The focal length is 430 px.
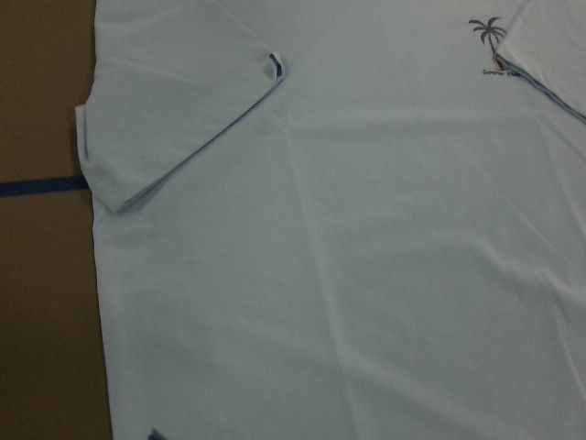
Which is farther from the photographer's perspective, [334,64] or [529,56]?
[529,56]

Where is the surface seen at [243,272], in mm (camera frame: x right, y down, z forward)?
(-33, 33, 278)

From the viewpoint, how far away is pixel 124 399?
0.242m

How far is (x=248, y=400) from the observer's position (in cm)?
25.6

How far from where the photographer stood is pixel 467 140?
35.2 cm

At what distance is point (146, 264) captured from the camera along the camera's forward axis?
0.874ft

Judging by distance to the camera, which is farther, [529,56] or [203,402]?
[529,56]

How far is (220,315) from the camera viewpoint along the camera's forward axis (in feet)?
0.876

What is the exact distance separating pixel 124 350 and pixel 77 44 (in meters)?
0.216

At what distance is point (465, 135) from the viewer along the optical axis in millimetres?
354

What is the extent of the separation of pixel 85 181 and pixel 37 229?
4.0 centimetres

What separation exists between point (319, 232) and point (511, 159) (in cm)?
18.6

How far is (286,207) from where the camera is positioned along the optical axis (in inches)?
11.70

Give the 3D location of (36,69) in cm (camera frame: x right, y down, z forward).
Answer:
(-17.6, -10.5, 29.0)

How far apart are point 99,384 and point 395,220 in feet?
0.723

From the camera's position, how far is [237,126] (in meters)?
0.310

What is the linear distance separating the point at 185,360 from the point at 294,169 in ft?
0.484

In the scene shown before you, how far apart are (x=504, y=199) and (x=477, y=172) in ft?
0.098

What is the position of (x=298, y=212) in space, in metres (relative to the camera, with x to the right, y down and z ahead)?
(0.004, -0.007, 0.298)

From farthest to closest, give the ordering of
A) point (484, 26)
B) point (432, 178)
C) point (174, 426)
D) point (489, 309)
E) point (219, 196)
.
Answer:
point (484, 26) → point (432, 178) → point (489, 309) → point (219, 196) → point (174, 426)

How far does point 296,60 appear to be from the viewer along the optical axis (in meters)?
0.339

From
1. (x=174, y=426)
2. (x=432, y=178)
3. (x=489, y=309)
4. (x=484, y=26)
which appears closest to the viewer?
(x=174, y=426)

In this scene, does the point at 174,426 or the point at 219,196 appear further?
the point at 219,196
